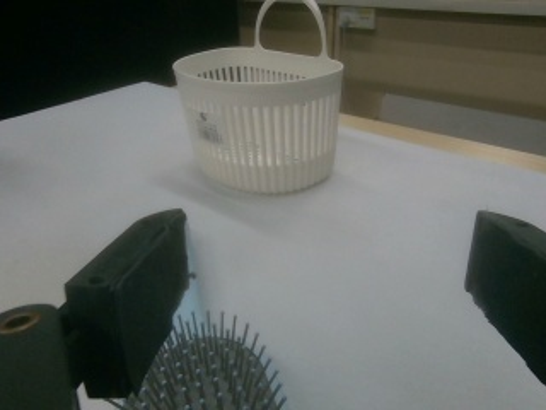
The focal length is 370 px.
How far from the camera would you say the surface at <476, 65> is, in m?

About 1.426 m

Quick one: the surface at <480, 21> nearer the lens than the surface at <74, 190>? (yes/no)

No

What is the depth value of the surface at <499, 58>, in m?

About 1.367 m

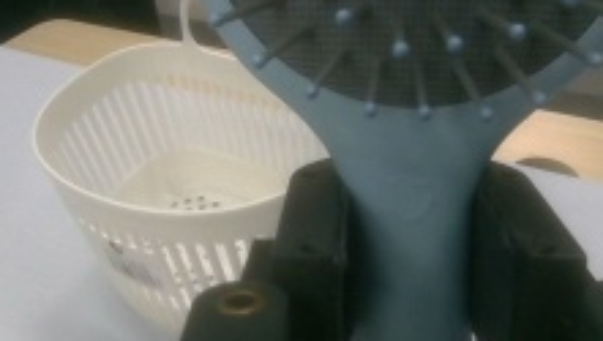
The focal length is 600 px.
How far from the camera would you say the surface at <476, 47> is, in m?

About 0.080 m

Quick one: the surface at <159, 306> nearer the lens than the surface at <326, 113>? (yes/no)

No

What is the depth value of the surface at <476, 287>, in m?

About 0.088 m

